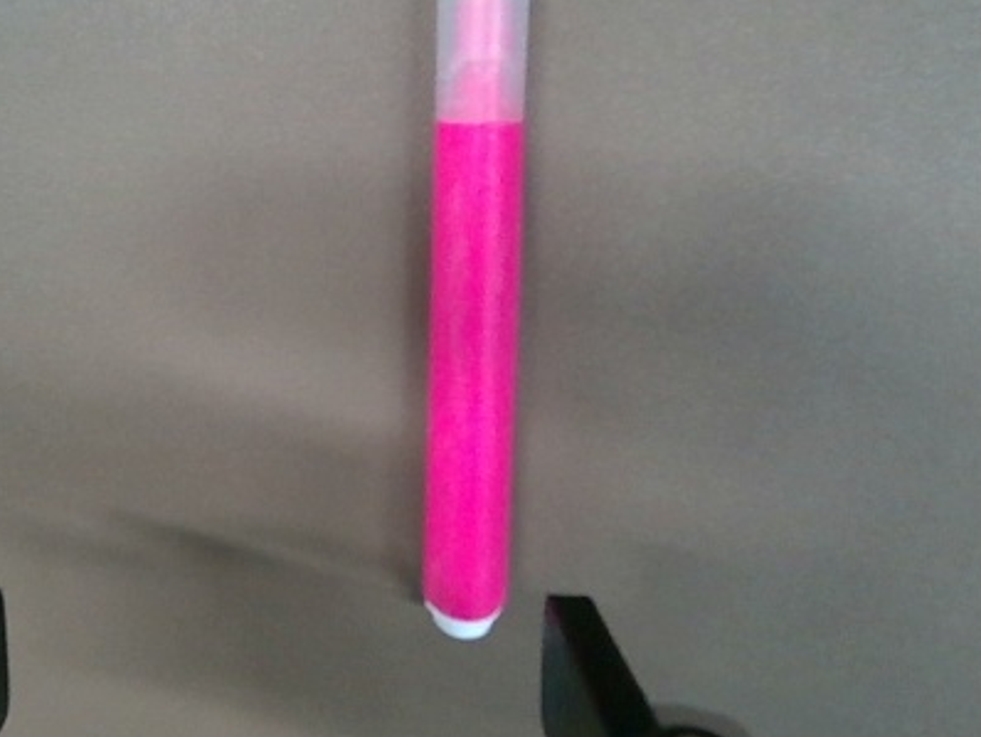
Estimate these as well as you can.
> Move the end effector until it points at the magenta pen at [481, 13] — how far in each direction, sideways and vertical? Roughly is fine.
right by 33 millimeters; up by 103 millimeters
